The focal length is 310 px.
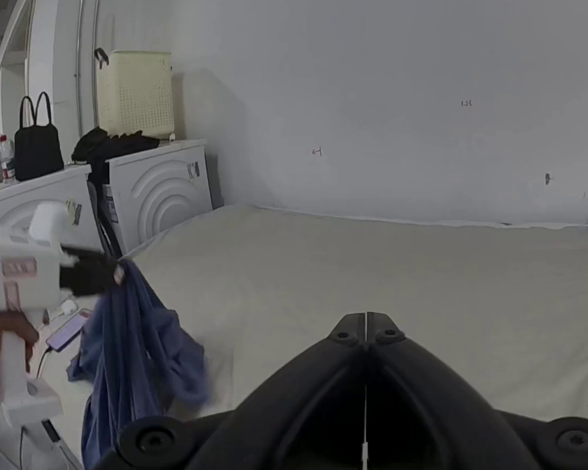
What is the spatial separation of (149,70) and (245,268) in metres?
1.207

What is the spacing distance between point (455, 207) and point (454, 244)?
297 millimetres

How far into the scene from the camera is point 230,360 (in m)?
0.575

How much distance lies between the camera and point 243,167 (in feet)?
5.232

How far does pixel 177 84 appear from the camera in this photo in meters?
1.669

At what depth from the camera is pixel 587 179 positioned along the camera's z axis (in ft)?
2.543

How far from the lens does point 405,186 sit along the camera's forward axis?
1.183 metres

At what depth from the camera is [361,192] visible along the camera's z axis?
4.252 feet

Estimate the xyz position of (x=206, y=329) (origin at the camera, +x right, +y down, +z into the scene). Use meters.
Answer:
(-0.201, 0.213, 0.668)

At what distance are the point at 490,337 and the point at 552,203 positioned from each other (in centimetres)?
79.5

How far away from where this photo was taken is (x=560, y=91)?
2.371ft

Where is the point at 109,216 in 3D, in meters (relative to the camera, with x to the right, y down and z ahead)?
(-0.791, -0.050, 1.174)

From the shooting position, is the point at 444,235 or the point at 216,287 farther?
the point at 444,235

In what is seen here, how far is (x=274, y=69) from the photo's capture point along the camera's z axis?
1297mm

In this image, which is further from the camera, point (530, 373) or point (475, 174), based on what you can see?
point (475, 174)

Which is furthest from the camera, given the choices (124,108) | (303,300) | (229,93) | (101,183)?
(229,93)

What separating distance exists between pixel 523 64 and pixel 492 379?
1.064 meters

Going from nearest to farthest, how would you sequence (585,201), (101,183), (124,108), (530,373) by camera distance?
(530,373) → (585,201) → (101,183) → (124,108)

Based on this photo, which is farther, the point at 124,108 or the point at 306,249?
the point at 124,108

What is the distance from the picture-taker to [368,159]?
122.4 centimetres

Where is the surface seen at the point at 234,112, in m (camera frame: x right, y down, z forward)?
(-0.333, -0.623, 1.506)

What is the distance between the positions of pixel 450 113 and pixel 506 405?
1.011 meters

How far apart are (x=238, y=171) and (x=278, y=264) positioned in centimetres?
86.1
